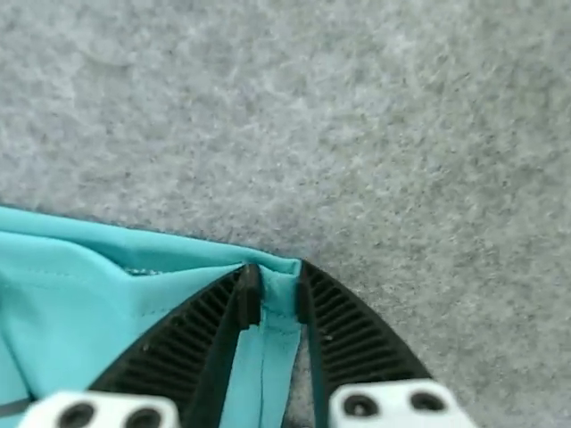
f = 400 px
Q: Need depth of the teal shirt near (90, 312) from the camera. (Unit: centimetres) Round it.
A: I'd estimate 11 cm.
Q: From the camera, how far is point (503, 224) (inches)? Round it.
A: Approximately 5 in.
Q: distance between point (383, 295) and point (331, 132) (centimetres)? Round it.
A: Roughly 5 cm in a straight line.
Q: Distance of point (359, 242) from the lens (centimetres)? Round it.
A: It's roughly 12 cm from the lens.
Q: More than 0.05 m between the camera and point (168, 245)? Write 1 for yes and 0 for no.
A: 1
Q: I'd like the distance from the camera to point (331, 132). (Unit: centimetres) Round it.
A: Looks like 11 cm.
